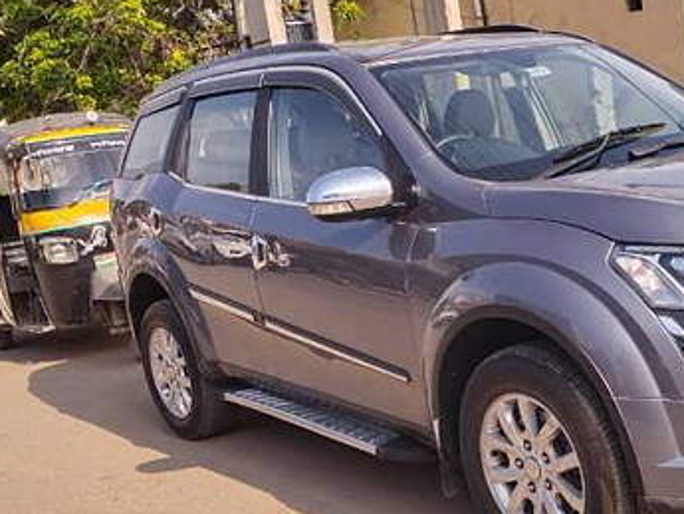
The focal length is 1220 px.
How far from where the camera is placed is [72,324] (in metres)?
9.89

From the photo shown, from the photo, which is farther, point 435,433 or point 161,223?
point 161,223

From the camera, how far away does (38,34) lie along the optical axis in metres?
18.9

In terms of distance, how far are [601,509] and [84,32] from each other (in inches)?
649

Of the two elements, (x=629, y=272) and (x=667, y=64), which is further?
(x=667, y=64)

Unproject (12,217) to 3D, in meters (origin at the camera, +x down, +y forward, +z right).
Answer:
(-0.35, 11.30, -2.97)

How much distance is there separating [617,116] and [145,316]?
301cm

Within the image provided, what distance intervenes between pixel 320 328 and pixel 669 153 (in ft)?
4.95

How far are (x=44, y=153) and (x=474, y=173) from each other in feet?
21.8

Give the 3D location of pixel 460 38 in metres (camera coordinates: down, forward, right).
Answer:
(-0.92, 5.24, 0.51)

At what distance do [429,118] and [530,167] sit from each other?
18.4 inches

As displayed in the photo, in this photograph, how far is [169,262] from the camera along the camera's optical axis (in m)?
6.12

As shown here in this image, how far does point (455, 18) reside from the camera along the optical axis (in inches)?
440

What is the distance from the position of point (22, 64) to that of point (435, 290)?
16.1m

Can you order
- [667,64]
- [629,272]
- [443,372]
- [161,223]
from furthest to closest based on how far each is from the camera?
[667,64]
[161,223]
[443,372]
[629,272]

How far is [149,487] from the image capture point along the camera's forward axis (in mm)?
5818

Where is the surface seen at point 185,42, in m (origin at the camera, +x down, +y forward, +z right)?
(-3.55, 20.86, -2.59)

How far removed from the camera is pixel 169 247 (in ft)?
20.0

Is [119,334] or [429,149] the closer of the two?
[429,149]

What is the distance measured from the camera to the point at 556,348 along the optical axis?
12.2ft

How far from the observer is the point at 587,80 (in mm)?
4914

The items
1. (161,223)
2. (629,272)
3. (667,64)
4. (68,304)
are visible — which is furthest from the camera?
(667,64)

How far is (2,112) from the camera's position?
20092 millimetres
